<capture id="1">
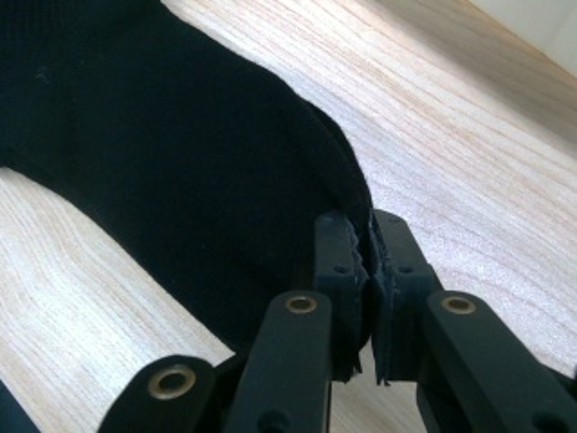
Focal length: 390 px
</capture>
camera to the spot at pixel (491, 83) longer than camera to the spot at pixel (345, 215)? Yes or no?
Yes.

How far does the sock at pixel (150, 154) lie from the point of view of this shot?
I'd say 0.151m.

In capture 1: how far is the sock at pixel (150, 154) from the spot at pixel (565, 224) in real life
approx 0.148m

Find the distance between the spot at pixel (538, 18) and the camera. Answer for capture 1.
Depth: 0.120m.

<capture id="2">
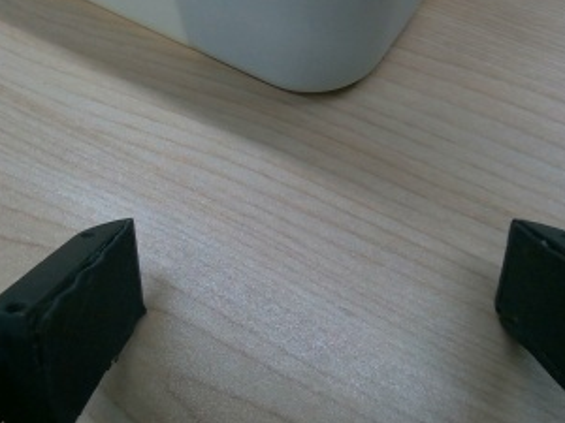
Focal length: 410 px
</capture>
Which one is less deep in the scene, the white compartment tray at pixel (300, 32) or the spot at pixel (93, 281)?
The spot at pixel (93, 281) is nearer.

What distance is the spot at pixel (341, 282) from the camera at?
0.101m, roughly.

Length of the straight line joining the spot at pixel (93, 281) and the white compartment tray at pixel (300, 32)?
That's roughly 0.079m.

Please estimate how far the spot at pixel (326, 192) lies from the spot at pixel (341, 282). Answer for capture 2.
Around 0.026m, point to point.

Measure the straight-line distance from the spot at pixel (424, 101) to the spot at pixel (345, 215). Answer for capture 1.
0.061m

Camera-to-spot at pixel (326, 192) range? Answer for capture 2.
Maybe 0.113m.

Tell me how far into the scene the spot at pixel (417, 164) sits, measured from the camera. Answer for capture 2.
That's 0.117m.

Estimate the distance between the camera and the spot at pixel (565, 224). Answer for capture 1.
Close to 0.121m.

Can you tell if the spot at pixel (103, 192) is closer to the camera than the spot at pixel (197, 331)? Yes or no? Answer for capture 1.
No.

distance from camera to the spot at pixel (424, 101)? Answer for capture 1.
About 0.139m from the camera.

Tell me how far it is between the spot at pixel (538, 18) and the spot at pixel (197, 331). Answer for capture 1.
I'd say 0.150m.

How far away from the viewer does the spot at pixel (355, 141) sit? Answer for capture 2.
The depth is 0.121m.

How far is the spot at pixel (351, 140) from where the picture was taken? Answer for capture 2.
Somewhere near 0.121m.

